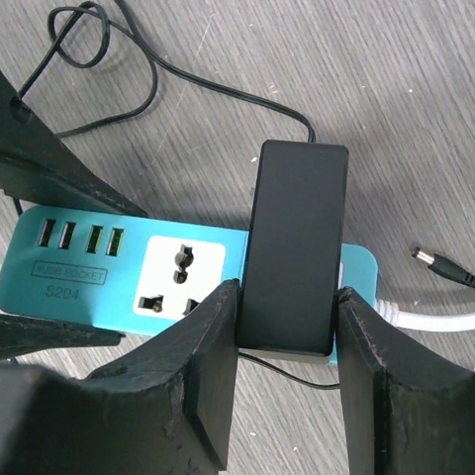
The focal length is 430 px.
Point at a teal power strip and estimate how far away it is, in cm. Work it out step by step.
Pixel: (69, 276)
Endpoints: (113, 329), (127, 216)
Apparent size = √((127 − 113)² + (329 − 216)²) = 114 px
Actual size ≈ 4.7 cm
Distance = focal length × actual size ÷ apparent size = 430 × 4.7 ÷ 114 = 17.7 cm
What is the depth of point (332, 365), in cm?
21.6
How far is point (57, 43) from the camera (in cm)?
20.5
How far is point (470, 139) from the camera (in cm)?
19.2
